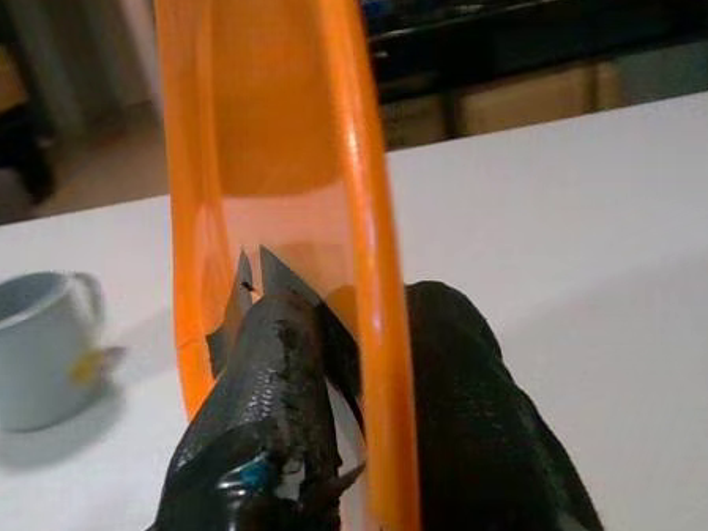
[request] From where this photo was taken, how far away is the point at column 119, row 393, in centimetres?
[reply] Approximately 39.8 centimetres
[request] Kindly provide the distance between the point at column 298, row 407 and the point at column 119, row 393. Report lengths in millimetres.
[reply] Approximately 366 millimetres
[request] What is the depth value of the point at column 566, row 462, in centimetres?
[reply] Approximately 6.7 centimetres
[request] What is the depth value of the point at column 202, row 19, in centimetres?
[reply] Approximately 14.2 centimetres
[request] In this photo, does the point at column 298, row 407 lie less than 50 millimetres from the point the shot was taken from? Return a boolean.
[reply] False
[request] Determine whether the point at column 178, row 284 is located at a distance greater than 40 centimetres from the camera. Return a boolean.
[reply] False
